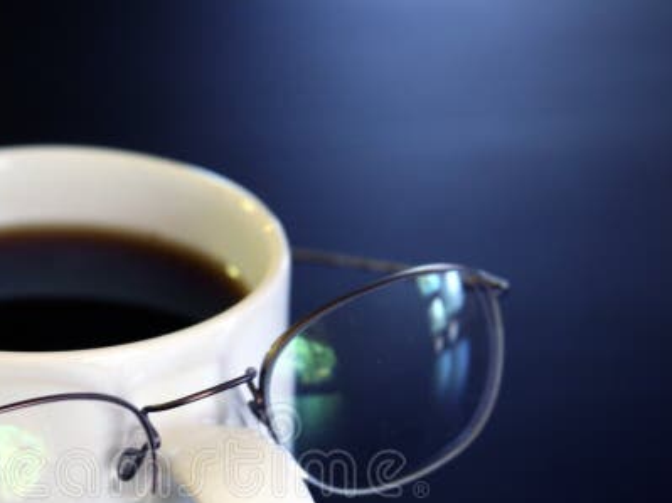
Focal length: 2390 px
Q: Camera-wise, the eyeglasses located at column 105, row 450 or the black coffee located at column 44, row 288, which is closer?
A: eyeglasses
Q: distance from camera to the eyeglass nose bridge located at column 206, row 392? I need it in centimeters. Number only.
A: 38
